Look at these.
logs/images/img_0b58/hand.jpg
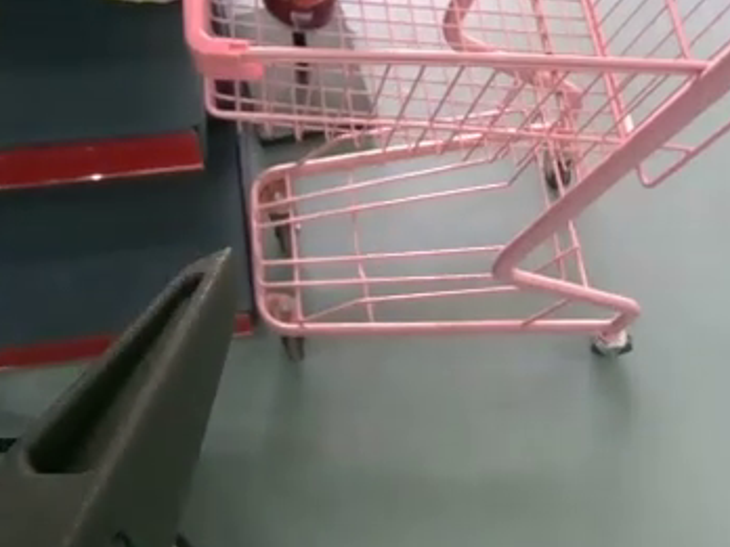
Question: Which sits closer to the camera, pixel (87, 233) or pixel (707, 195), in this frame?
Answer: pixel (87, 233)

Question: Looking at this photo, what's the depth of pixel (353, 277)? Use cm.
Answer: 121cm

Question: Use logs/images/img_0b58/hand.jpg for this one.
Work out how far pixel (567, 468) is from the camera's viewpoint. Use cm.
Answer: 115cm

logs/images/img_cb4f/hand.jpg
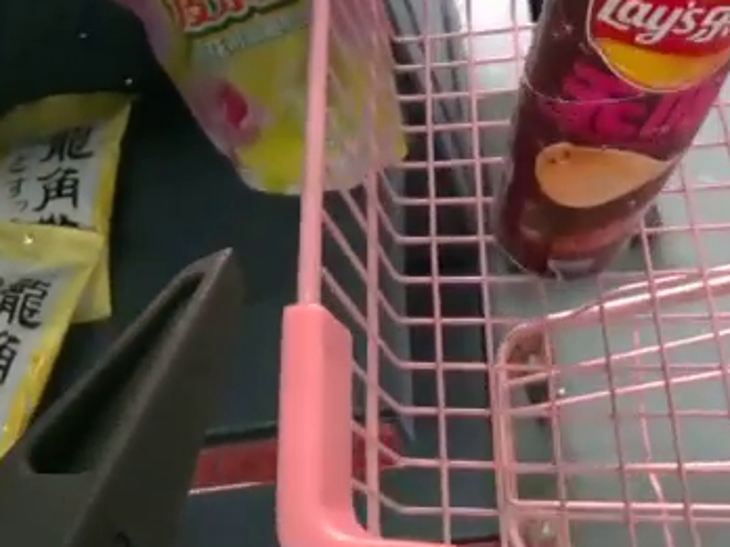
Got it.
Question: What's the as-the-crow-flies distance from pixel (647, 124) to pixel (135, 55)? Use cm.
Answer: 43cm

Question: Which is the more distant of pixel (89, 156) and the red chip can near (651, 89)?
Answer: pixel (89, 156)

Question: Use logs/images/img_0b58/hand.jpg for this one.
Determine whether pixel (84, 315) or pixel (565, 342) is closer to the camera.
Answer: pixel (84, 315)

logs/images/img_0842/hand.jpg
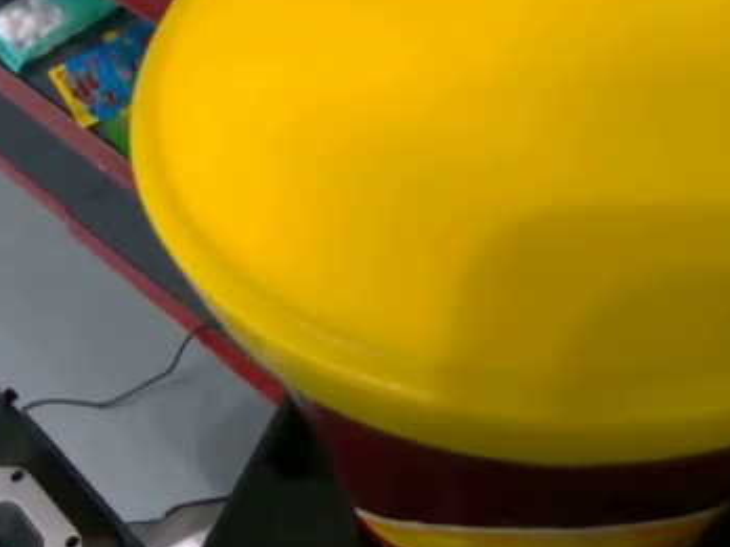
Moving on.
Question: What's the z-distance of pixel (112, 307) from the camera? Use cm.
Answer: 141cm

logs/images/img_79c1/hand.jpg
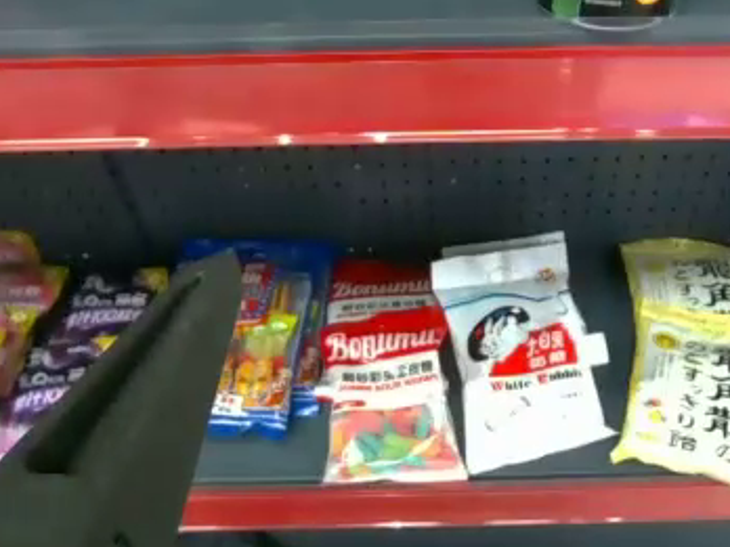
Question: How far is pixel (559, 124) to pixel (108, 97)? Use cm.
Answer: 20cm

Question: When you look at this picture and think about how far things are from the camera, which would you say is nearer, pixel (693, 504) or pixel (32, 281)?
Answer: pixel (693, 504)

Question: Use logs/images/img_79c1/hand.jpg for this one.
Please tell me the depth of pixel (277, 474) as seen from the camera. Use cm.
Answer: 63cm

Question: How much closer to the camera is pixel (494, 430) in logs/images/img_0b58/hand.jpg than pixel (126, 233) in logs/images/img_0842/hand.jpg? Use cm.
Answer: 23cm

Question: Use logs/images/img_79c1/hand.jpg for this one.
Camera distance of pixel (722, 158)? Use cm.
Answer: 68cm

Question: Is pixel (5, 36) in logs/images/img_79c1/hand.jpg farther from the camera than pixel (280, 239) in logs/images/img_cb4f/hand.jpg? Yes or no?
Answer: no

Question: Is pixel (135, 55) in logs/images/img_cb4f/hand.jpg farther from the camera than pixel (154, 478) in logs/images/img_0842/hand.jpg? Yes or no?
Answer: no

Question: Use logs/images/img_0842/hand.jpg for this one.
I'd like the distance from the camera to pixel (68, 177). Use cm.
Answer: 149cm

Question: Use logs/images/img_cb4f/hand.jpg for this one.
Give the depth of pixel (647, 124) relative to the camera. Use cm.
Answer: 20cm

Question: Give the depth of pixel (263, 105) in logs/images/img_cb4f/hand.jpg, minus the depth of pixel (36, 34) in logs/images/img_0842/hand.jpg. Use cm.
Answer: -62cm

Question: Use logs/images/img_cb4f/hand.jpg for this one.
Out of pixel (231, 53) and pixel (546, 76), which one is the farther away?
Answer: pixel (231, 53)

